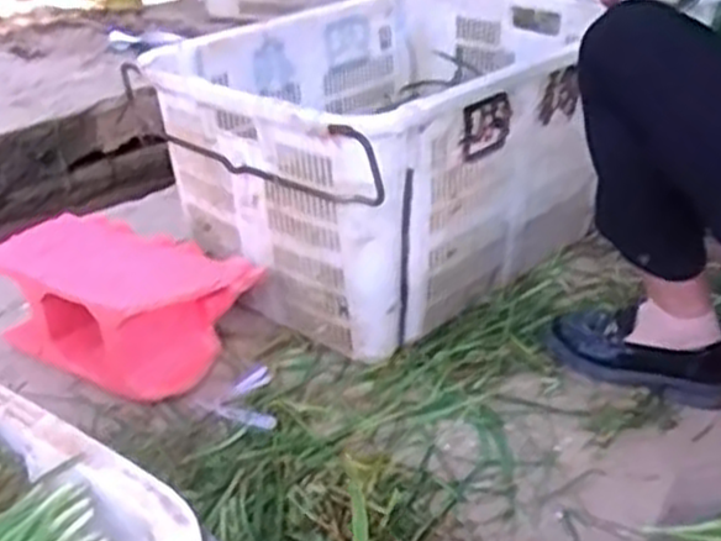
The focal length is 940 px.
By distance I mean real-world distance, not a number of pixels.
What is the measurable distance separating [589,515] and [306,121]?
1.749ft

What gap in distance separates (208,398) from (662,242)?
59.6 centimetres

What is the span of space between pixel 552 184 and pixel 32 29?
159.7 centimetres

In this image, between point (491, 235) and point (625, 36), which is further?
point (491, 235)

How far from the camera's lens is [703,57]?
99.6 centimetres

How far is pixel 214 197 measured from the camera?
1308mm

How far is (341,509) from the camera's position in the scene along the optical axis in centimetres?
100.1

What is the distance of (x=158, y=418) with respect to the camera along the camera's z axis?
1.181 metres

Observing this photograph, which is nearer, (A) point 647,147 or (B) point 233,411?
(A) point 647,147

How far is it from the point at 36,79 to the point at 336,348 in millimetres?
1235

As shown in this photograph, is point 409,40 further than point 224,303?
Yes

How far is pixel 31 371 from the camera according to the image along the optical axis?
1301 mm

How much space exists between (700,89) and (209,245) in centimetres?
70.6

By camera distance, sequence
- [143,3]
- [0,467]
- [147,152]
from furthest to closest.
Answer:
[143,3] → [147,152] → [0,467]

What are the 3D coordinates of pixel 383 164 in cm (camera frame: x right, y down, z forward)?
(2.6, -12.1, 107.4)

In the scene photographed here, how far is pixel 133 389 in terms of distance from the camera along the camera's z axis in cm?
120.3

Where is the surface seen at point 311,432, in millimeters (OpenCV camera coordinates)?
(-58, 193, 1119)

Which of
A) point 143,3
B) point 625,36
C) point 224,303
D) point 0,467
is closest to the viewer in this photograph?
point 0,467

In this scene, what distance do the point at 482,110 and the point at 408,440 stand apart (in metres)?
0.420

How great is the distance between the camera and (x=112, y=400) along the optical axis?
120.8 cm

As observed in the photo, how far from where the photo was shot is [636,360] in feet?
3.836

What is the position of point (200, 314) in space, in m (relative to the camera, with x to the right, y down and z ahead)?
(-0.212, 0.058, 1.253)

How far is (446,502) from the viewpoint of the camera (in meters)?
1.023
